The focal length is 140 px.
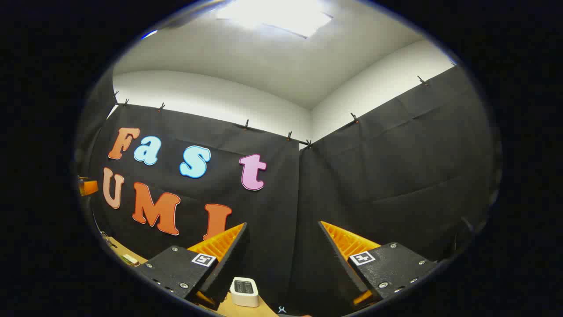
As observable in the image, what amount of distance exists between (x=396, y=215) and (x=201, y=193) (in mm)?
1050

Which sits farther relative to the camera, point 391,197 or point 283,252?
point 283,252

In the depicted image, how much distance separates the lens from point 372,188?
0.666 m

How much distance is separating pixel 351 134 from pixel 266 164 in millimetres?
625

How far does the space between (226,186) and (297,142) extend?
0.642 m

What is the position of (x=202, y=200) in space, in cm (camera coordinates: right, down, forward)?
(-42.8, 18.2, 73.3)

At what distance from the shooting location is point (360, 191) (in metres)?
0.721

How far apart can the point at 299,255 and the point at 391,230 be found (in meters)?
0.612

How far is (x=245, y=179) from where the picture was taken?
86.5cm

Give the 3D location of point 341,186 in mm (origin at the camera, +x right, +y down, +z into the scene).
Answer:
(394, 99, 843)

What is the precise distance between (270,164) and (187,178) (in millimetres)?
540

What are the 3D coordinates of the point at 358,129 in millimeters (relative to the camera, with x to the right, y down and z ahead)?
(536, -323, 828)

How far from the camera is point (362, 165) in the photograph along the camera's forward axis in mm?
757

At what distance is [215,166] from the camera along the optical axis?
31.60 inches

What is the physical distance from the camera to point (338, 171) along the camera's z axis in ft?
2.910

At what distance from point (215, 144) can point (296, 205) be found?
2.269ft

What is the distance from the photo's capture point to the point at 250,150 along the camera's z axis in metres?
0.915

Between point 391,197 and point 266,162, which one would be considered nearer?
point 391,197

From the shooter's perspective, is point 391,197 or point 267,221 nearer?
point 391,197

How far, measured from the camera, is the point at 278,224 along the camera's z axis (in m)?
0.866

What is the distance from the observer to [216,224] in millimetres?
730
